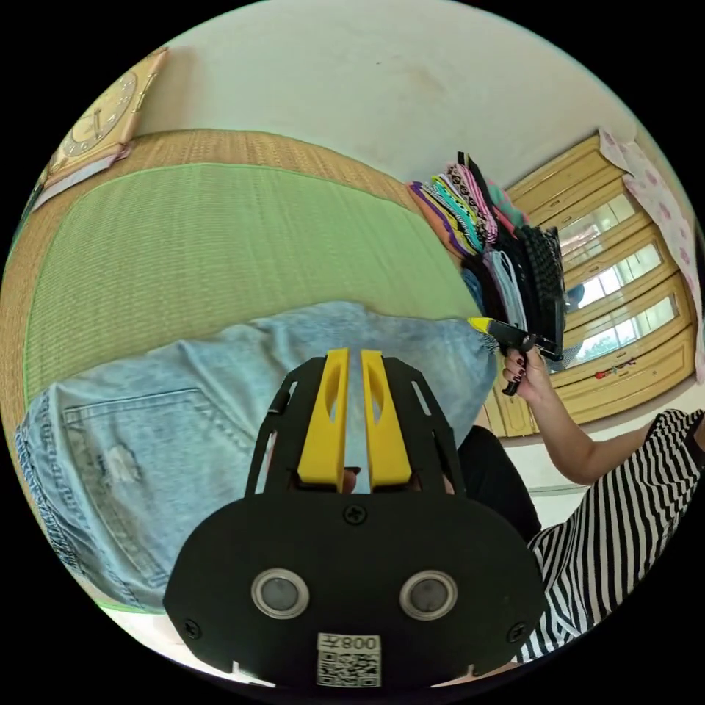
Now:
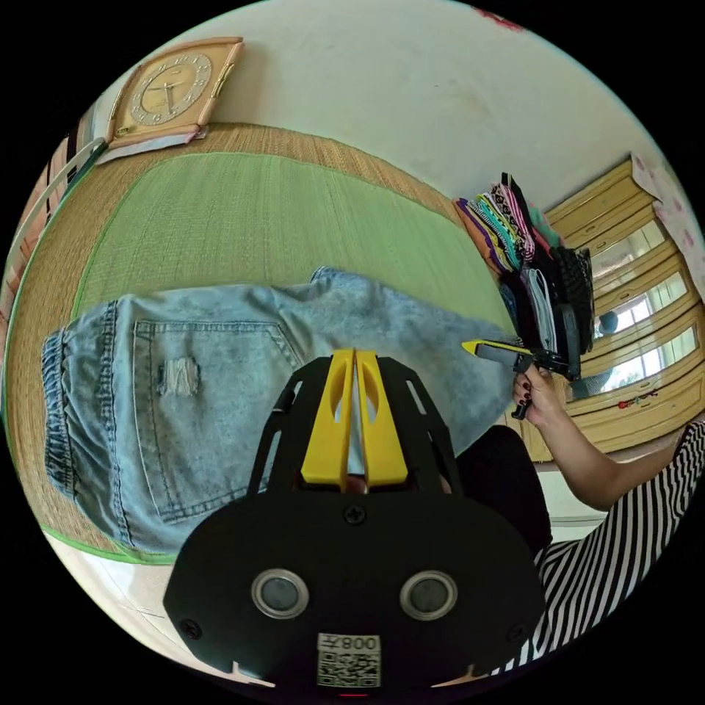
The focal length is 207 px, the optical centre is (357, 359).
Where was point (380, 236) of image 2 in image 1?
[319, 239]
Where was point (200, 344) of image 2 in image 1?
[124, 427]
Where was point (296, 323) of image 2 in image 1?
[223, 380]
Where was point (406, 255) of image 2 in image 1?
[352, 256]
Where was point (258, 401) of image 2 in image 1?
[199, 477]
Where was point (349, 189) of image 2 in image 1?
[283, 188]
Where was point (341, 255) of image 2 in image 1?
[272, 272]
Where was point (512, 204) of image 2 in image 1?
[471, 184]
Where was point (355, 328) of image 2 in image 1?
[292, 366]
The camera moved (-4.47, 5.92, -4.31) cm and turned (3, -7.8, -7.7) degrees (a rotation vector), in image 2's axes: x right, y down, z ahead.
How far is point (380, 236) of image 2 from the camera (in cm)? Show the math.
Same point in image 1: (319, 239)
Lens distortion: too large to triangulate
Depth by eye ≈ 43.1 cm
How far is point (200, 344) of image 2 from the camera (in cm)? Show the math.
Same point in image 1: (124, 427)
Lens distortion: too large to triangulate
Depth by eye ≈ 18.5 cm
